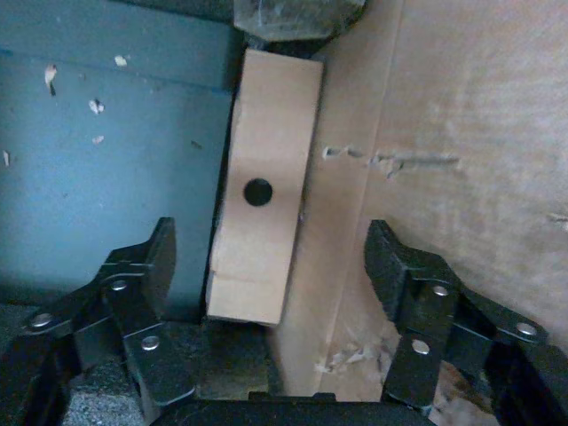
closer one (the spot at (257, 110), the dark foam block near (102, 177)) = the spot at (257, 110)
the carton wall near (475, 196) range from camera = 12.7 centimeters
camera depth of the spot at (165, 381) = 7.4 centimeters
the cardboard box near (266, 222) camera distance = 24.9 centimeters
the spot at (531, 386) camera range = 8.9 centimeters
